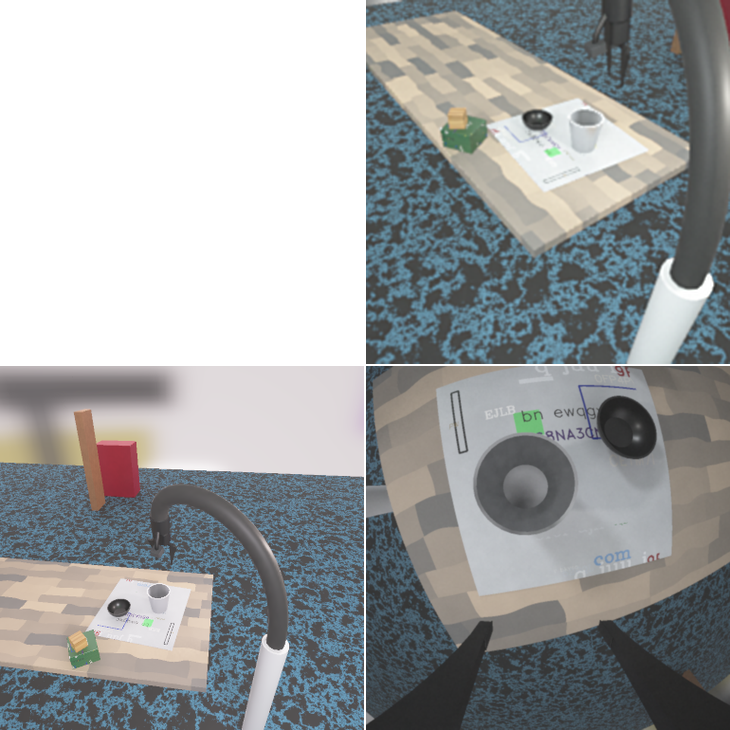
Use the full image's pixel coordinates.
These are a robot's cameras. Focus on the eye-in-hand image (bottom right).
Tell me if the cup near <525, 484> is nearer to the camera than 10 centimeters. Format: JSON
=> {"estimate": false}
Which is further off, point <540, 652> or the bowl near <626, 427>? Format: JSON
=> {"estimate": "point <540, 652>"}
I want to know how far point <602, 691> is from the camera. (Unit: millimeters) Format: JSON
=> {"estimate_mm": 1558}
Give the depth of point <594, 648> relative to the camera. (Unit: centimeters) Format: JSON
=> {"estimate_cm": 133.0}
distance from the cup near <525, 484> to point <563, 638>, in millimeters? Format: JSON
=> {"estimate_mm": 1254}
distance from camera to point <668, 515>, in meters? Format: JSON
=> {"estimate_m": 0.276}
